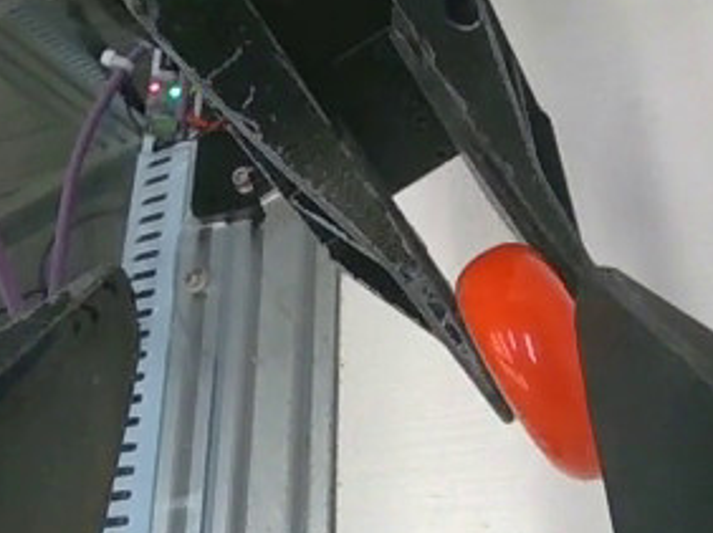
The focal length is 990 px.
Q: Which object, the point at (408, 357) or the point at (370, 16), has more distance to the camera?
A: the point at (408, 357)
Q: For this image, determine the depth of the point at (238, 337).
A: 47.2 centimetres
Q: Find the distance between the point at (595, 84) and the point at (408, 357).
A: 14.5 centimetres
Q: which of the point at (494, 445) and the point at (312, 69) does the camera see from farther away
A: the point at (494, 445)
